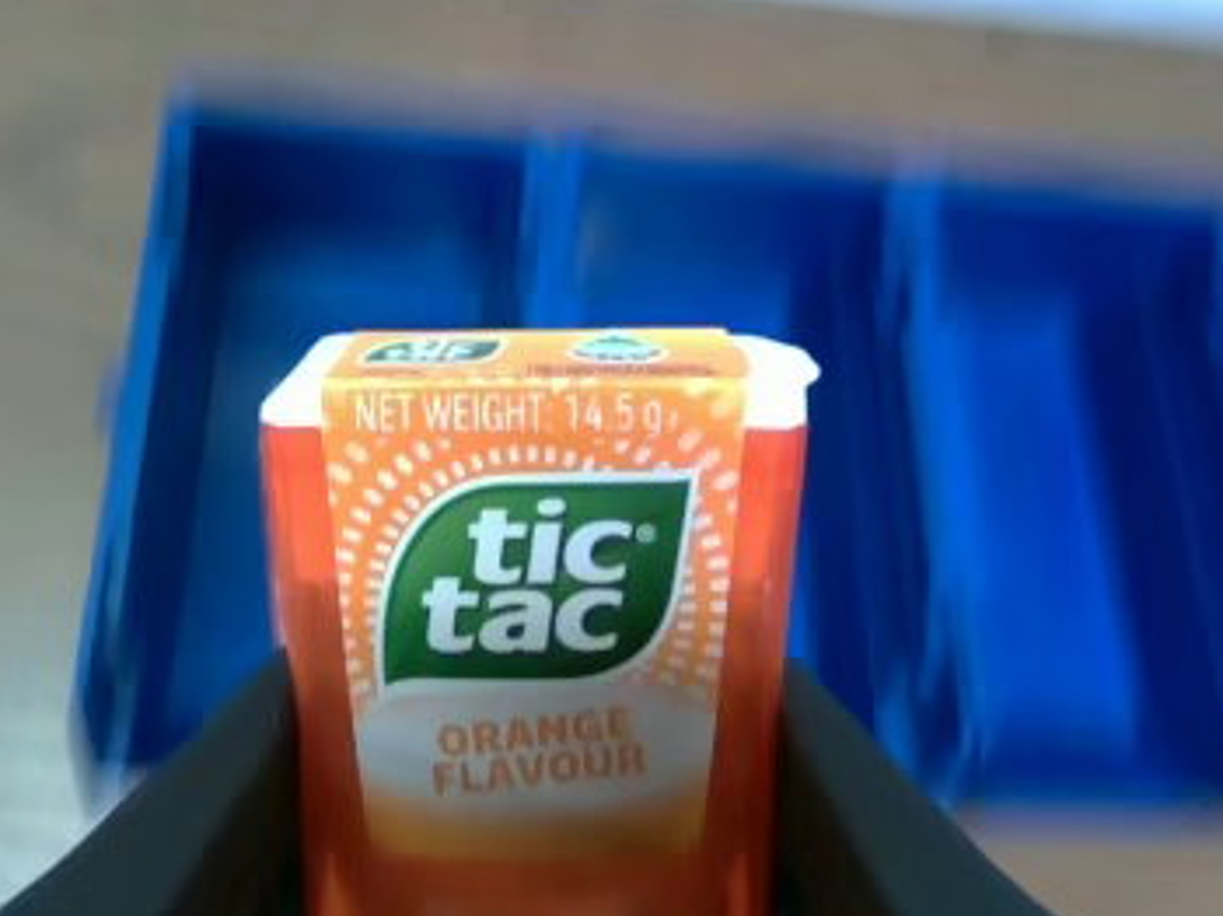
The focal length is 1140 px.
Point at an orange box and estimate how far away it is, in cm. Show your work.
Pixel: (532, 480)
Edges: (281, 632), (784, 632)
Apparent span = 784 - 281 = 503 px
Physical span ≈ 3.4 cm
Depth = focal length · physical span / apparent span = 1140 · 3.4 / 503 = 7.7 cm
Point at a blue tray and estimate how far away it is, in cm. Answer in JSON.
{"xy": [1070, 627], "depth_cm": 33.5}
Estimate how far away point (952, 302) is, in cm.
36.0
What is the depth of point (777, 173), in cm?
29.4
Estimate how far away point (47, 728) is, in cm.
29.2
